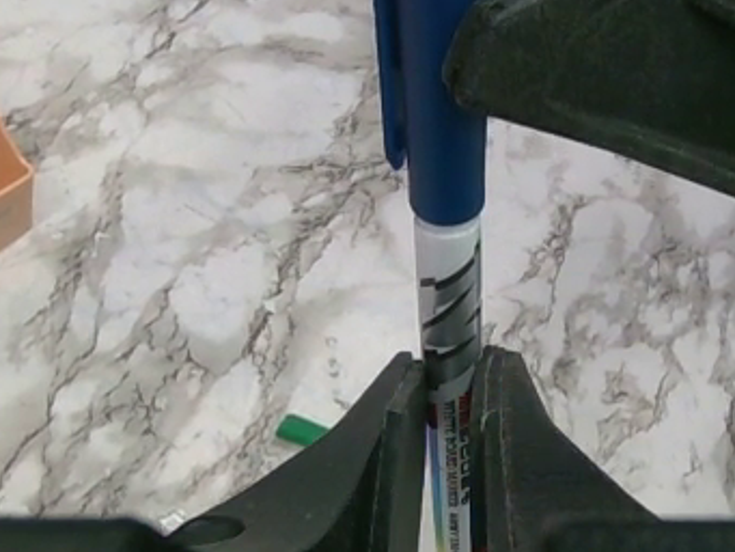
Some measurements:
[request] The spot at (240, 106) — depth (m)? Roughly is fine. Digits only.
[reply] 0.53
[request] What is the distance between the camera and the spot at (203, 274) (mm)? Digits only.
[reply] 454
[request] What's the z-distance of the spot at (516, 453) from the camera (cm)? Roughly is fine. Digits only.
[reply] 10
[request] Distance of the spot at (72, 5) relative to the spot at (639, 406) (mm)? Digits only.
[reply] 416
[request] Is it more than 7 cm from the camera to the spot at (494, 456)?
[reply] yes
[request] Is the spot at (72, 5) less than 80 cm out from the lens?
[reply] yes
